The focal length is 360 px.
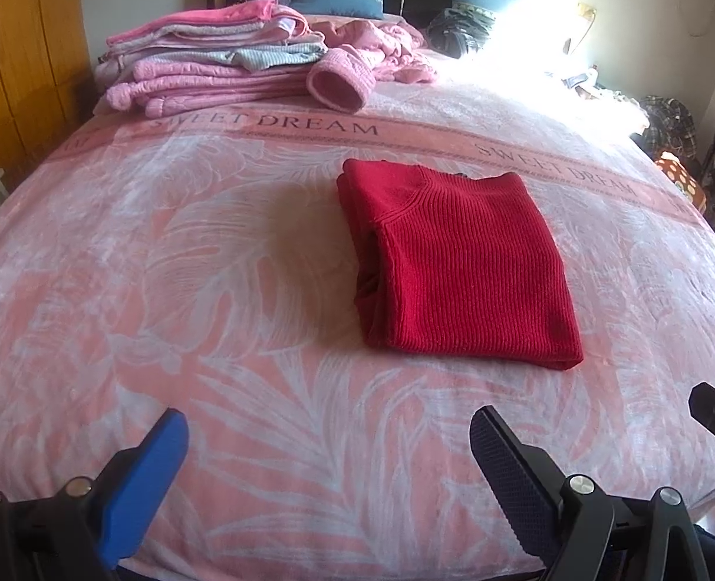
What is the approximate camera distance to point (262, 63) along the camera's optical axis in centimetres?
55.1

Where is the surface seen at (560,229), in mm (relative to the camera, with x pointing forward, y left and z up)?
(451, -290, 89)

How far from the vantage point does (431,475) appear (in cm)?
22.2

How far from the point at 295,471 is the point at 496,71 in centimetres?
141.7

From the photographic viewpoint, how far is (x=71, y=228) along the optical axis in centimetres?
34.4

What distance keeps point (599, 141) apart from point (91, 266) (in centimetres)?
115.8

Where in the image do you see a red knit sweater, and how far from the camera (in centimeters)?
[459,266], 31.5 centimeters

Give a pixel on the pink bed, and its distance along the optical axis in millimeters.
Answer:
[152,272], 312 millimeters

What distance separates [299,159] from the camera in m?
0.48

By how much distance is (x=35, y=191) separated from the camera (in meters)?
0.42

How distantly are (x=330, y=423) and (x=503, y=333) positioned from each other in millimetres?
162

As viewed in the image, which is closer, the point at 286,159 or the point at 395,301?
the point at 395,301

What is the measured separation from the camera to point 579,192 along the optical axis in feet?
1.75

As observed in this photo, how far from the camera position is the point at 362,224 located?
1.021 ft

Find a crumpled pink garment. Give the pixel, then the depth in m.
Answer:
(376, 48), 0.831 m

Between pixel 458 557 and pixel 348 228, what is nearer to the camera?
pixel 458 557

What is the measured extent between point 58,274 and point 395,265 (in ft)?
1.16

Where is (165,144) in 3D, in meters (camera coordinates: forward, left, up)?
(0.486, 0.301, 0.240)

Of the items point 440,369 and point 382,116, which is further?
point 382,116

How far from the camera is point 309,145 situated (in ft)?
1.68
